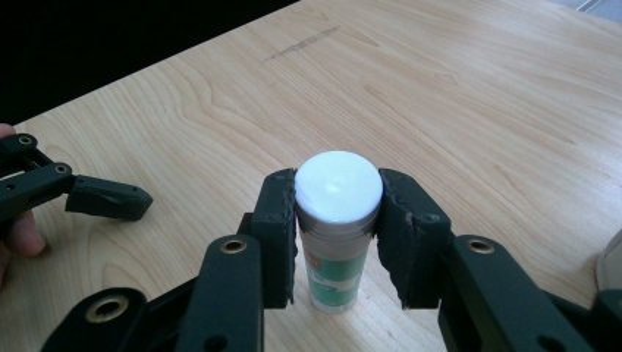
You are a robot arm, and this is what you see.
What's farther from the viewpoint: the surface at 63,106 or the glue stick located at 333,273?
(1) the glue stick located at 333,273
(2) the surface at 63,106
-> (2)
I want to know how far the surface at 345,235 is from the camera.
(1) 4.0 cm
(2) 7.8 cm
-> (2)
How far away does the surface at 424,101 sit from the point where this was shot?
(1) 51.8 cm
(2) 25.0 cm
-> (2)
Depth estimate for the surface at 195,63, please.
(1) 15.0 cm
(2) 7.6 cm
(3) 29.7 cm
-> (3)
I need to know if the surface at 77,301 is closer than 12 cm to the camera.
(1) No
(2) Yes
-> (1)
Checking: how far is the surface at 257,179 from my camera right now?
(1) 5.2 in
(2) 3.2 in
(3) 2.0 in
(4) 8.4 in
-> (4)
